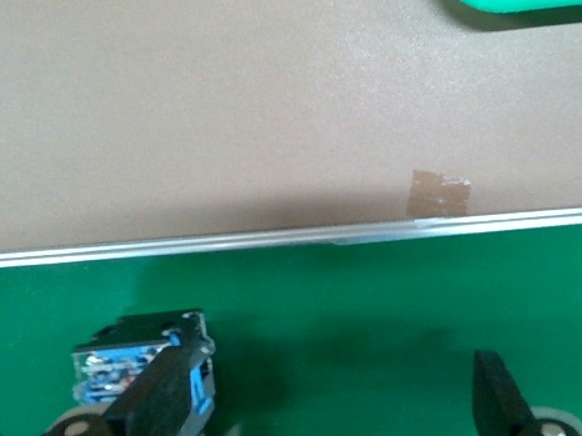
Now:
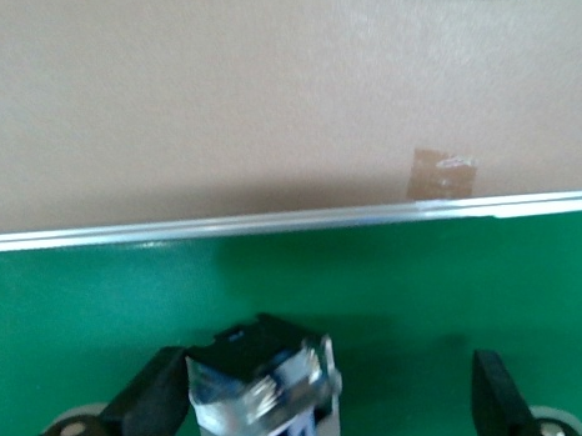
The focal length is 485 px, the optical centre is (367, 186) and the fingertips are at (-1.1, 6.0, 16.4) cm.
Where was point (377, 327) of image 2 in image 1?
[377, 332]
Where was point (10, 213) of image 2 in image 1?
[36, 230]
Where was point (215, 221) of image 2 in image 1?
[229, 238]
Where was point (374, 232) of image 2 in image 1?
[376, 247]
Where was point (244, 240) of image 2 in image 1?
[256, 254]
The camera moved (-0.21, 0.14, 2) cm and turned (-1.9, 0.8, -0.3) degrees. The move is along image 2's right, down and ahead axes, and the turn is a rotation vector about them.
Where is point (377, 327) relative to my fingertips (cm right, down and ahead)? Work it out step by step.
Same point in image 1: (377, 332)
Lens distortion: small
Corrected for the turn = (377, 332) rotated by (1.9, -0.8, 0.3) degrees = (369, 315)
Disparity in y = 315 − 327 = -12 px
Pixels from centre = 315 − 186 = 129 px
Depth = (focal length × move down − pixels from centre × move ahead) ÷ disparity = (485 × 0.14 − 129 × 2) ÷ (-12) = (67.9 − 258) ÷ (-12) = -190.1 ÷ (-12) = 15.8 cm
Right of the camera = (x − centre x) × depth ÷ focal length = (377 − 367) × 15.8 ÷ 485 = 0.3 cm
Down from the camera = (y − centre y) × depth ÷ focal length = (327 − 186) × 15.8 ÷ 485 = 4.6 cm
Offset = (right, down, depth) − fingertips = (0.3, 4.6, 15.8) − (-1.1, 6.0, 16.4) = (1.4, -1.4, -0.6) cm
Would closing now pinch that exact spot? maybe
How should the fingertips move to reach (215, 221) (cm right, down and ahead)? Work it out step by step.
Same point in image 1: (229, 238)
Lens distortion: small
Corrected for the turn = (229, 238) rotated by (1.9, -0.8, 0.3) degrees = (222, 221)
Disparity in x = 222 − 215 = 7 px, too small to triangulate
Estimated depth ≈ 16.5 cm
Right of the camera = (x − centre x) × depth ÷ focal length = (215 − 367) × 16.5 ÷ 485 = -5.2 cm
Down from the camera = (y − centre y) × depth ÷ focal length = (221 − 186) × 16.5 ÷ 485 = 1.2 cm
Offset = (right, down, depth) − fingertips = (-5.2, 1.2, 16.5) − (-1.1, 6.0, 16.4) = (-4.1, -4.8, 0.1) cm
Would closing now pinch that exact spot? no
